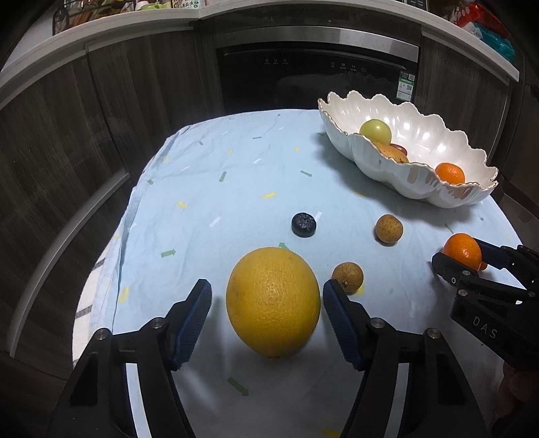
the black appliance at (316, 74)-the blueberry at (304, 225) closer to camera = blueberry
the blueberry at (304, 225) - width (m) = 0.022
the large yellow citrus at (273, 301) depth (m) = 0.090
